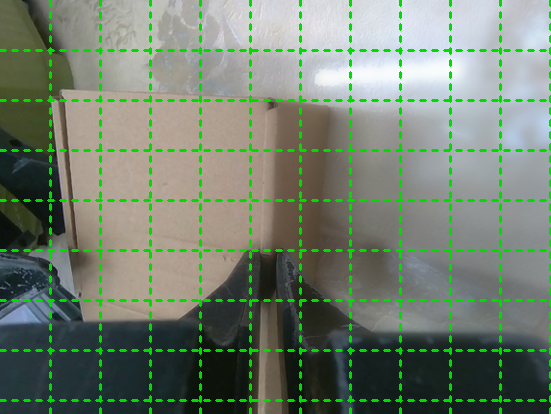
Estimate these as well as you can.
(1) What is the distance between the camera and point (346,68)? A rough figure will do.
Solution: roughly 169 millimetres
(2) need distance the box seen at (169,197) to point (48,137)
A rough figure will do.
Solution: roughly 306 millimetres
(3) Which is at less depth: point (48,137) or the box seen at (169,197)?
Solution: the box seen at (169,197)
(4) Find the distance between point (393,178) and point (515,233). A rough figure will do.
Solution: roughly 50 millimetres
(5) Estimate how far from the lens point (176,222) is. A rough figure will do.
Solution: roughly 158 millimetres
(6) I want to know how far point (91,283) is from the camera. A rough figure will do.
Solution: roughly 187 millimetres
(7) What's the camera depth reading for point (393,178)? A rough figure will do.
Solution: roughly 162 millimetres
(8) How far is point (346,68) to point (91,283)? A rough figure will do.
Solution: roughly 160 millimetres
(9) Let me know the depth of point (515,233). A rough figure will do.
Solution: roughly 133 millimetres
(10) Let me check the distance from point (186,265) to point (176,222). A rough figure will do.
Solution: roughly 19 millimetres
